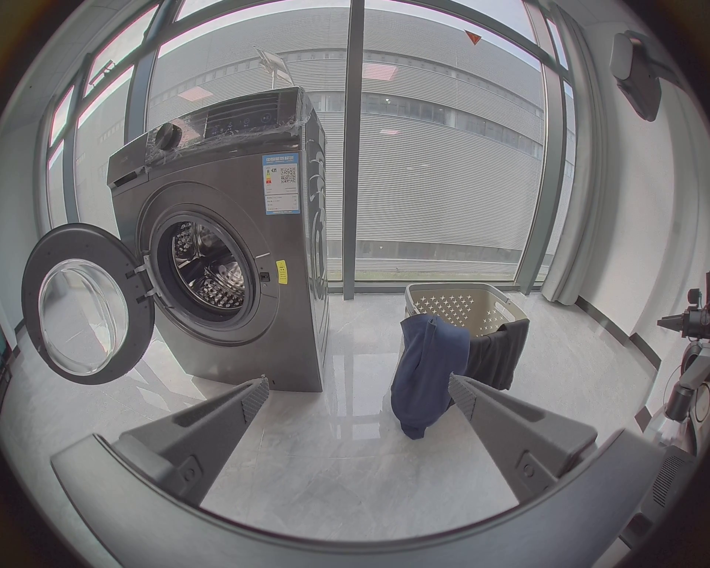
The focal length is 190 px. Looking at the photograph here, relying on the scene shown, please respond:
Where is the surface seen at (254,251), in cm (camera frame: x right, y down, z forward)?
(-21.4, -7.0, 38.2)

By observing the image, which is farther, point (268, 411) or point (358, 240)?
point (358, 240)

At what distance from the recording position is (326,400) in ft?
2.020

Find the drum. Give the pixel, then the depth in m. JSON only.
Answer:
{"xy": [210, 266], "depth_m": 0.591}

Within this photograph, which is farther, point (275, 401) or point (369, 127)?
point (369, 127)

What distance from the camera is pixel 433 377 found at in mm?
425

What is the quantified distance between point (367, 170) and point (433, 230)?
57.5 centimetres

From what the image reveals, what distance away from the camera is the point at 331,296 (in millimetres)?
1249

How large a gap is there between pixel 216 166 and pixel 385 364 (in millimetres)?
848

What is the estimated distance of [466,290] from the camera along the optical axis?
670mm

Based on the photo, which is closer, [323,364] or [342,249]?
[323,364]

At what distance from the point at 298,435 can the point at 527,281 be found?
73.82 inches

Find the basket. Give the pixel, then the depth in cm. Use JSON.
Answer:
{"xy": [466, 307], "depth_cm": 70.5}

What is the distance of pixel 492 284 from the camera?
136.6 cm

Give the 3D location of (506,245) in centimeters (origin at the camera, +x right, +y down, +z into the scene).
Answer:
(121.1, -30.2, 126.7)

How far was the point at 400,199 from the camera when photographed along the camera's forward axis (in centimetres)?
109.1

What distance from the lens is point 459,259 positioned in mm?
1303

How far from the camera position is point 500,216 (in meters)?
1.156

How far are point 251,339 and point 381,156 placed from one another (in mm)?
1098
